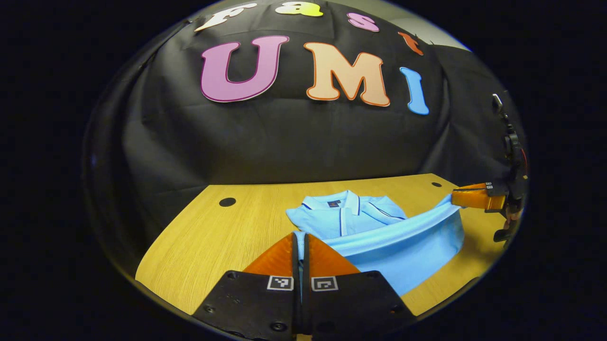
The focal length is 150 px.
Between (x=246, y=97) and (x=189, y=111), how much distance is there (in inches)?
8.78

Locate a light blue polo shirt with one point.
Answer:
[380, 250]

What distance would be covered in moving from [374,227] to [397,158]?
41.7cm

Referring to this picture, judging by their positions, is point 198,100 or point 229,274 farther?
point 198,100

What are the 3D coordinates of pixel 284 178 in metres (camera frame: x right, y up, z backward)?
(-0.067, -0.018, -0.535)

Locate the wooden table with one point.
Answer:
(204, 237)

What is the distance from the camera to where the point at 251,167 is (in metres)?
0.502

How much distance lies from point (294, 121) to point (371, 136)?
28.6 cm

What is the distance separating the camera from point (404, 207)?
1.178 feet

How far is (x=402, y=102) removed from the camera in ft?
1.475

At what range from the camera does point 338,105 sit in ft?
1.450

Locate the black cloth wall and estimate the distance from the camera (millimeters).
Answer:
[285, 142], 479 millimeters

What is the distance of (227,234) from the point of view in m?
0.279

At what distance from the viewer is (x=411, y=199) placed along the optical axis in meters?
0.391

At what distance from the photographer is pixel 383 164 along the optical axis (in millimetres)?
559

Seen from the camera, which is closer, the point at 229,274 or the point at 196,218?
the point at 229,274

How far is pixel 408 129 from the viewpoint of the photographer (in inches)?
19.88

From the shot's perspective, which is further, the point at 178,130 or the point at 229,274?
the point at 178,130

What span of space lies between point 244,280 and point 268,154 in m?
0.459

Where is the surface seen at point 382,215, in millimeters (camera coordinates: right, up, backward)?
(191, -112, -315)
